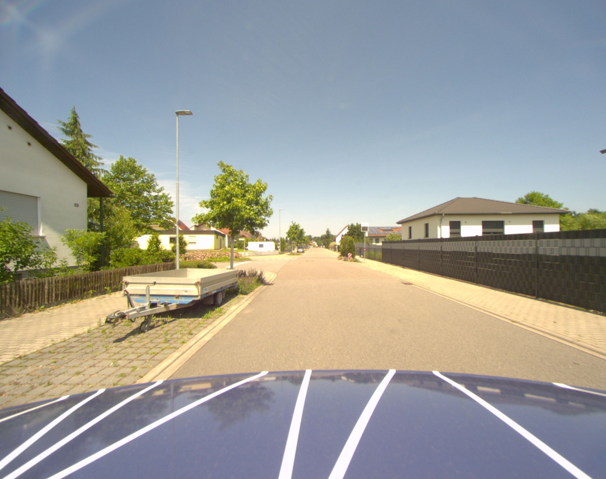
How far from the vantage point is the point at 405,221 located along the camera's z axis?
3019cm

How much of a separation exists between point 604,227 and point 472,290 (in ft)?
119

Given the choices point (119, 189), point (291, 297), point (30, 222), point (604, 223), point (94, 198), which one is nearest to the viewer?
point (291, 297)

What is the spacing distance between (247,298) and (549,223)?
27.8 meters

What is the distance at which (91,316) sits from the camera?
19.5ft

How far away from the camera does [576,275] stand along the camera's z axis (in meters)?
5.62

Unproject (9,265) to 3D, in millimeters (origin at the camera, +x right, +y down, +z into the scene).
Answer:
(-6774, 613, 5890)

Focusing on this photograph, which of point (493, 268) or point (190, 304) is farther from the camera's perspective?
point (493, 268)

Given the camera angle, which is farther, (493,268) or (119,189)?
(119,189)

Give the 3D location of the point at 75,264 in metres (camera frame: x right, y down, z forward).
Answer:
(-8.96, 1.00, 10.01)

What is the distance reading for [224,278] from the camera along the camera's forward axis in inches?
299

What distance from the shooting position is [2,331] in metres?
4.99

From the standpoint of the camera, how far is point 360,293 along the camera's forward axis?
8623mm

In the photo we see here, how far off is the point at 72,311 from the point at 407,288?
10719 mm

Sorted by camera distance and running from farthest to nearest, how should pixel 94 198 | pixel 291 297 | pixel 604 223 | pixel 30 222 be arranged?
1. pixel 604 223
2. pixel 94 198
3. pixel 30 222
4. pixel 291 297

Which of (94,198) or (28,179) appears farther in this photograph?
(94,198)

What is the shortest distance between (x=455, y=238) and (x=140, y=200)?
1171 inches

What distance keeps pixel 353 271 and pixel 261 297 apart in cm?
914

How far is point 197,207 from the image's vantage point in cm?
949

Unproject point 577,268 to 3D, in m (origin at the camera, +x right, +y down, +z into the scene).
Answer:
(6.48, 0.67, 5.65)

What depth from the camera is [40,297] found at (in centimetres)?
592

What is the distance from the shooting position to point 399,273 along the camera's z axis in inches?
589

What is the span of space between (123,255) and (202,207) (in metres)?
4.80
